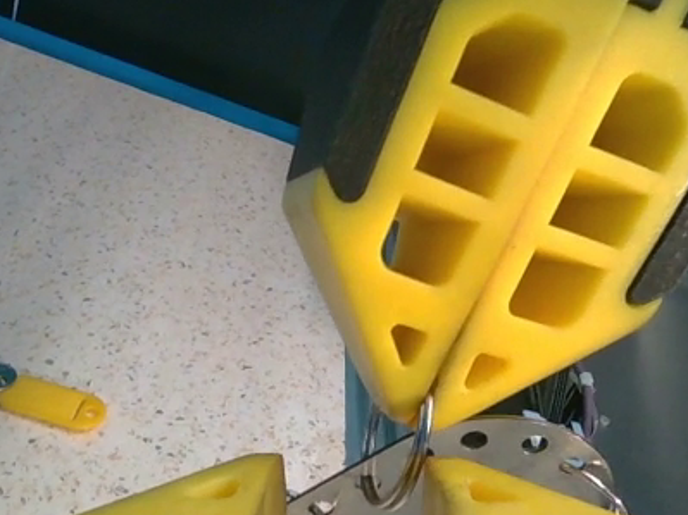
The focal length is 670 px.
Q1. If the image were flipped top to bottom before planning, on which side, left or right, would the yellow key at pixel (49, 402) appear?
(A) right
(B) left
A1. B

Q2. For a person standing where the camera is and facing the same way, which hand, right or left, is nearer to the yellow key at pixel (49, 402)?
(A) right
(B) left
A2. B

